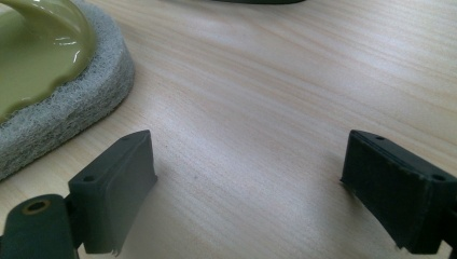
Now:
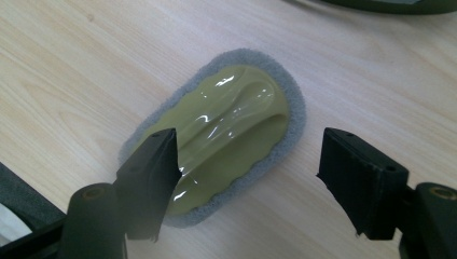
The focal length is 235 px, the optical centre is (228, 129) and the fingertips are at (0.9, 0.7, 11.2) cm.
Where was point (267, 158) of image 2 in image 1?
[46, 101]
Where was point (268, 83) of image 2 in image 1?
out of view
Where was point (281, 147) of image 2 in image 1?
[76, 89]
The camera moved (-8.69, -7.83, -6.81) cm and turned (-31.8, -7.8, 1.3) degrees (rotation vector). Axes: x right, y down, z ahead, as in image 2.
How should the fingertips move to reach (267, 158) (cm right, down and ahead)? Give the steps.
Same point in image 1: (46, 101)
Lens distortion: small
Corrected for the turn = (46, 101) rotated by (31.8, 7.8, -1.3) degrees = (55, -41)
Shift in x = 55 - 267 = -212 px
Pixels from centre = 55 - 228 = -173 px
Depth = (focal length * move right - pixels from centre * move ahead) / shift = (235 * (-8.69) - (-173) * (-6.81)) / (-212) = (-2042.15 - 1178.13) / (-212) = -3220.28 / (-212) = 15.2 cm
Right of the camera = (x - centre x) * depth / focal length = (267 - 228) * 15.2 / 235 = 2.5 cm
Down from the camera = (y - centre y) * depth / focal length = (158 - 129) * 15.2 / 235 = 1.9 cm
Offset = (right, down, depth) - fingertips = (2.5, 1.9, 15.2) - (0.9, 0.7, 11.2) = (1.6, 1.2, 4.0) cm
Between the fingers? no
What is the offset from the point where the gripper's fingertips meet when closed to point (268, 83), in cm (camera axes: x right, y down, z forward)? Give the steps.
Same point in image 1: out of view, so can't triangulate
Depth by eye: about 13.3 cm
Right of the camera = (x - centre x) * depth / focal length = (268 - 228) * 13.3 / 235 = 2.3 cm
Down from the camera = (y - centre y) * depth / focal length = (83 - 129) * 13.3 / 235 = -2.6 cm
Offset = (right, down, depth) - fingertips = (2.3, -2.6, 13.3) - (0.9, 0.7, 11.2) = (1.4, -3.3, 2.1) cm
Between the fingers? no
